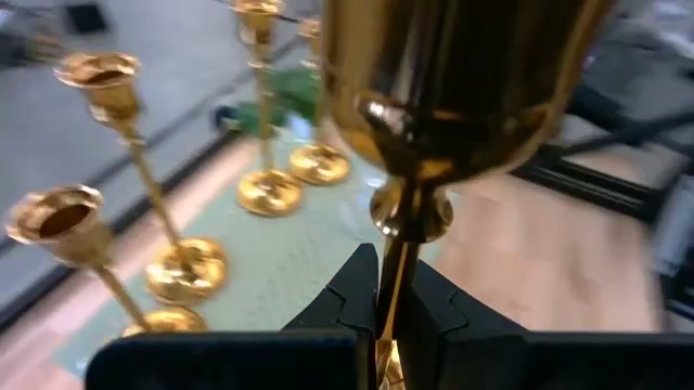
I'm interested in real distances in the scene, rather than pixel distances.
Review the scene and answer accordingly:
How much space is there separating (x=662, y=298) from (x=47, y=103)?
289.0cm

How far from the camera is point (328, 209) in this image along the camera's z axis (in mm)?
363

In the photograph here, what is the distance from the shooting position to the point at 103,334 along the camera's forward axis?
26.8 centimetres

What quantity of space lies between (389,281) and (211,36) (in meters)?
3.229

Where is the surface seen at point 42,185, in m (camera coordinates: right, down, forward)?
(-1.494, -0.065, 1.689)

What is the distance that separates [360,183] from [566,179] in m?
0.448

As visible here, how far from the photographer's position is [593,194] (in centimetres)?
60.7

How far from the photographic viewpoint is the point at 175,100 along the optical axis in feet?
7.240

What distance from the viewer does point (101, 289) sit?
44.8 cm

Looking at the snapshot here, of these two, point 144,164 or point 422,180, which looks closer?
point 422,180

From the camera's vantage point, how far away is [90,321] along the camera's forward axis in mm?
275

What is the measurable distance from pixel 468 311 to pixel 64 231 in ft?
0.665

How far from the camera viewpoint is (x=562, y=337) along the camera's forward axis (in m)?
0.035

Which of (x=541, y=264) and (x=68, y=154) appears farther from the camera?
(x=68, y=154)

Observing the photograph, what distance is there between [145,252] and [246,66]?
232.8 centimetres

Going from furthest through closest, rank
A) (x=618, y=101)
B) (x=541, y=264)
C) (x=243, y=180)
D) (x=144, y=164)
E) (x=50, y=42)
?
(x=50, y=42) → (x=618, y=101) → (x=541, y=264) → (x=243, y=180) → (x=144, y=164)

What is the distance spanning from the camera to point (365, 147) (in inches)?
2.51

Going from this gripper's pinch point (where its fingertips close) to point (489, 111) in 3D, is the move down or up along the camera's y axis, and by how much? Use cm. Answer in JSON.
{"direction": "up", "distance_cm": 3.3}

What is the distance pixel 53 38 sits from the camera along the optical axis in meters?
2.575

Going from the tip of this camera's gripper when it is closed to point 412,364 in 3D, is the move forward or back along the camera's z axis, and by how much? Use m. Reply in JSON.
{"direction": "back", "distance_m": 0.032}

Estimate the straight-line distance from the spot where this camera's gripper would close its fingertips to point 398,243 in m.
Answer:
0.040

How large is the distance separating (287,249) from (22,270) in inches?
65.55

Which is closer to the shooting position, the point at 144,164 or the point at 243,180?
the point at 144,164

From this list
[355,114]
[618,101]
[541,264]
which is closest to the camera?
[355,114]

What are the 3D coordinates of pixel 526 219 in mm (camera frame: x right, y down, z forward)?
(289, 33, 574)

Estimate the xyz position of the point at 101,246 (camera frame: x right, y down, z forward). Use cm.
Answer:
(-13.6, 2.6, 19.1)

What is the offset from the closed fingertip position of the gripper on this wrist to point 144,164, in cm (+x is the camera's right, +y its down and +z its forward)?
(-13.3, -4.0, 9.9)
